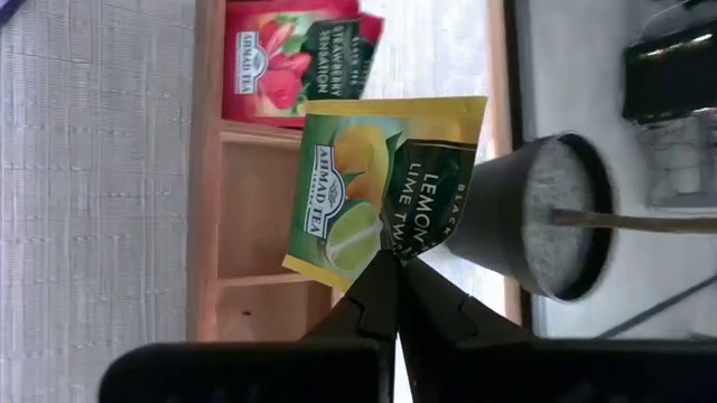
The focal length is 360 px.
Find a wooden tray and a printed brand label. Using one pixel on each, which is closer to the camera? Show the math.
Wooden tray: pixel (254, 302), depth ≈ 21.6 cm
Printed brand label: pixel (250, 52), depth ≈ 17.8 cm
Depths: 17.8 < 21.6
Closer to the camera: printed brand label
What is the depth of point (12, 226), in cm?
16.6
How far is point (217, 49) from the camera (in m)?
0.174
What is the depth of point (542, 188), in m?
0.252
